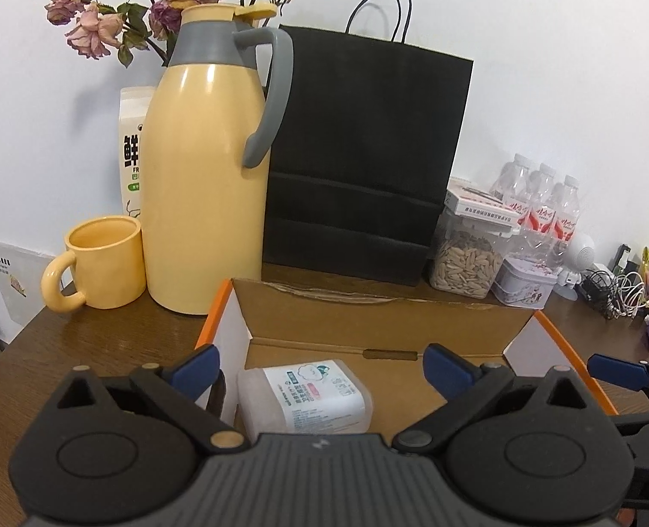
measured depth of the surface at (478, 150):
472 mm
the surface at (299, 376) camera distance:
214 mm
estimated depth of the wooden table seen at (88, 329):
262 mm
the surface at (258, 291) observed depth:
270 mm
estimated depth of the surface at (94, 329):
263 mm
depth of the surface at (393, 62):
333 mm
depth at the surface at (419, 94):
344 mm
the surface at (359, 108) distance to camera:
363 mm
